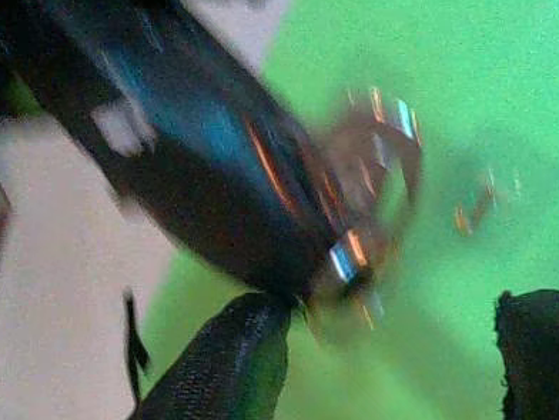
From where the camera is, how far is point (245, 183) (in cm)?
9.5

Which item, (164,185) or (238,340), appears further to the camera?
(164,185)

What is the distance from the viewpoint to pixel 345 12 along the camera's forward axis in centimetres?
33.0

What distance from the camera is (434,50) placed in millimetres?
283

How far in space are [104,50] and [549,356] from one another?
0.280 ft

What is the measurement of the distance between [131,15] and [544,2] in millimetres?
204

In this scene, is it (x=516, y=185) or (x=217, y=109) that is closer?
(x=217, y=109)

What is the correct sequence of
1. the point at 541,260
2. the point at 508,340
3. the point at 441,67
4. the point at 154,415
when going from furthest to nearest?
the point at 441,67 > the point at 541,260 > the point at 508,340 > the point at 154,415

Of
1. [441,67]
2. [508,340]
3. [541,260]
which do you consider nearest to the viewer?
[508,340]

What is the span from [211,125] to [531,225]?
0.19 meters

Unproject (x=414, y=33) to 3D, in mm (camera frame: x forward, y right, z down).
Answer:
(293, 69, -89)

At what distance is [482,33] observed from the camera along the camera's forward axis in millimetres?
265

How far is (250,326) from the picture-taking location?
3.32 inches

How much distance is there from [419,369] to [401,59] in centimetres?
15.8

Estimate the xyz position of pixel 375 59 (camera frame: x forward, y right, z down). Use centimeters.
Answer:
(31.0, 5.2, -8.0)

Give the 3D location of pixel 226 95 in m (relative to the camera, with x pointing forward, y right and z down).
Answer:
(0.099, -0.009, -0.019)

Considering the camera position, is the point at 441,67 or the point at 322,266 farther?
the point at 441,67

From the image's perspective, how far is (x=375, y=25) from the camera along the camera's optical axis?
0.31 m

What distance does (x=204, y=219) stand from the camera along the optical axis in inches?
3.94

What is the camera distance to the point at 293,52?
35.9cm

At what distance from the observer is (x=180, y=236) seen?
10.4 cm

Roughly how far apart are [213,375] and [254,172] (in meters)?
0.03

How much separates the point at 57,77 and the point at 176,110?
0.93 inches
